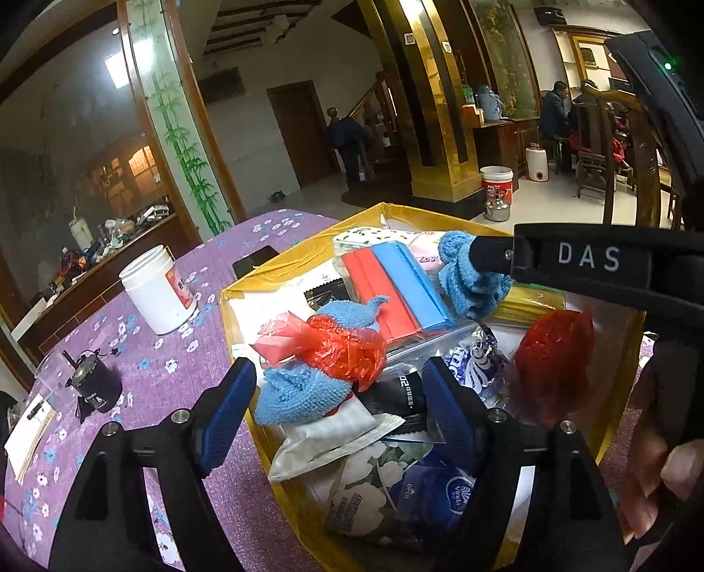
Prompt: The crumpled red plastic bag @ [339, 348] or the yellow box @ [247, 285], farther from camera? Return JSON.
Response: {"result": "yellow box"}

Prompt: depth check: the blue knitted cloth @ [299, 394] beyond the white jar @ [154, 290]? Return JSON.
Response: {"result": false}

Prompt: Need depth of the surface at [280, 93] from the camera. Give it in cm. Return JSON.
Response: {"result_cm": 381.9}

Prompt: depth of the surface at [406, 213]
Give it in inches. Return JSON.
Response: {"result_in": 11.8}

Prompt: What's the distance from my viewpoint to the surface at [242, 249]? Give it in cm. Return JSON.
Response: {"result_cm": 51.9}

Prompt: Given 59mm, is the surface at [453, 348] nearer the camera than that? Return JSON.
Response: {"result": false}

